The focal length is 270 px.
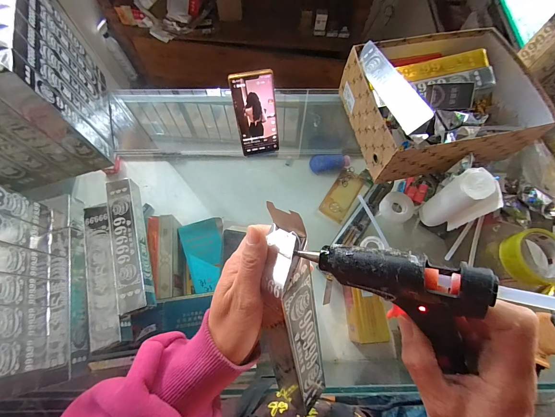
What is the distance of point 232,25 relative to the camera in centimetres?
124.7

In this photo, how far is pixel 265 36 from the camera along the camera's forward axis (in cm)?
129.9

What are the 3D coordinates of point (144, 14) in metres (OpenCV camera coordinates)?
(-0.575, -0.839, 1.158)

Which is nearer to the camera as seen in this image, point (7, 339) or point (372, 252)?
point (372, 252)

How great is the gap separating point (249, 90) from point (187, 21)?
40.99 inches

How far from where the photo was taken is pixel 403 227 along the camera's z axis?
2.449 feet

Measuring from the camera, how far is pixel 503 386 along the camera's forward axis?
0.153m

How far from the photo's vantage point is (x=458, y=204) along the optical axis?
1.339ft

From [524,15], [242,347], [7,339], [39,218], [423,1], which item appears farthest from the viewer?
[423,1]

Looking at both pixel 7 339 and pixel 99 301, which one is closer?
pixel 7 339

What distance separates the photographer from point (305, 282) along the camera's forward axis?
0.747 feet

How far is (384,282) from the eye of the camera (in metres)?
0.168

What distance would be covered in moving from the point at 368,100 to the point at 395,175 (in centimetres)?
14.4

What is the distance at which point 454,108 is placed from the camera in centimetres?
44.5

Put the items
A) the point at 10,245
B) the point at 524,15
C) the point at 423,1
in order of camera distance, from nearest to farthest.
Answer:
the point at 10,245
the point at 524,15
the point at 423,1

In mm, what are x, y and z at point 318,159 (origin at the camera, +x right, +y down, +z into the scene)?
(122, -142, 781)

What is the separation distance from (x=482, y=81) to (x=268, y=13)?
113.6 cm

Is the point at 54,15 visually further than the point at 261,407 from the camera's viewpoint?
Yes

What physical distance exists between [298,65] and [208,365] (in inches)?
57.22

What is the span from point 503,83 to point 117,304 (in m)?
0.787

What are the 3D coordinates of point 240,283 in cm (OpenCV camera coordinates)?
(-2.9, 5.9, 21.1)

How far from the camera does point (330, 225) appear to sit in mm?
723

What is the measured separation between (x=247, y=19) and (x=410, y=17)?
0.761m
